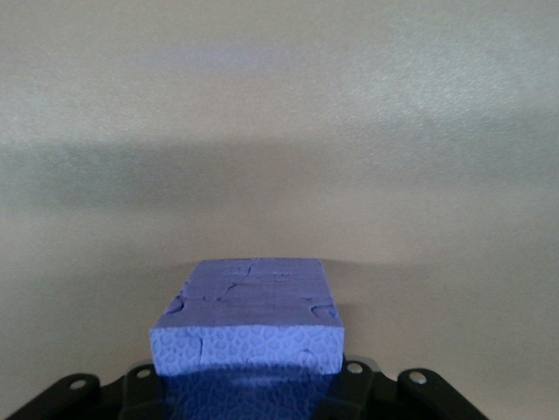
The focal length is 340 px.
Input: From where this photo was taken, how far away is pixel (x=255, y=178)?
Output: 15.4 centimeters
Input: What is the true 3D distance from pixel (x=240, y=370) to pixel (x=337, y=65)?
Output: 12.4 centimeters
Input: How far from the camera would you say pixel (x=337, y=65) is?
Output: 14.3 centimeters
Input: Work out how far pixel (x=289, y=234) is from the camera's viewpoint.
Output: 16.0 centimeters
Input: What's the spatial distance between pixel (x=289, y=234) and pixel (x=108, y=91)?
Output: 10.2 centimeters
